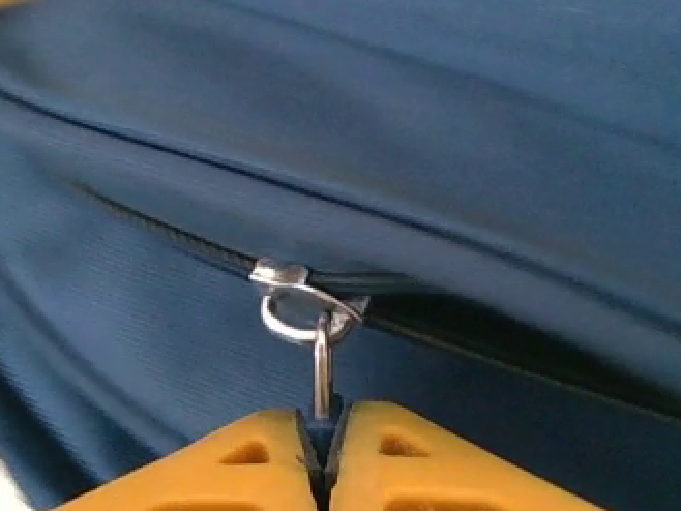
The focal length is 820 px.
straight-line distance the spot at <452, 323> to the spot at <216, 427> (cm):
4.2
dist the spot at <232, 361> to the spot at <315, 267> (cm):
3.2
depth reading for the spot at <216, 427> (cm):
12.6
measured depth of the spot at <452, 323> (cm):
10.7
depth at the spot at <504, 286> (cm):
8.9
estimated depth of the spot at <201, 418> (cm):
12.7
